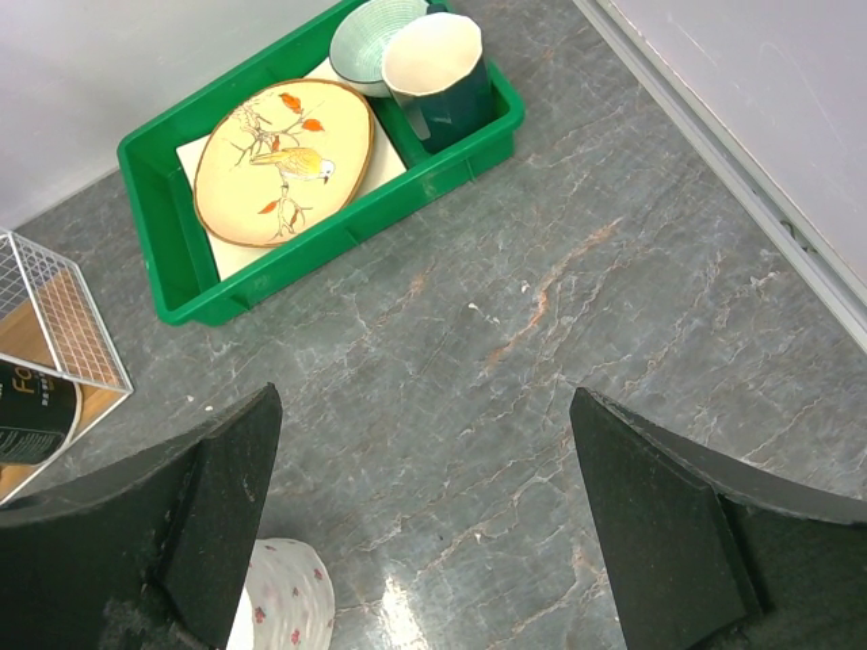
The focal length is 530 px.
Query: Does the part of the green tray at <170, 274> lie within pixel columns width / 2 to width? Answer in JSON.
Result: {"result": "no"}
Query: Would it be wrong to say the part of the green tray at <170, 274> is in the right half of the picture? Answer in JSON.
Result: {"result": "yes"}
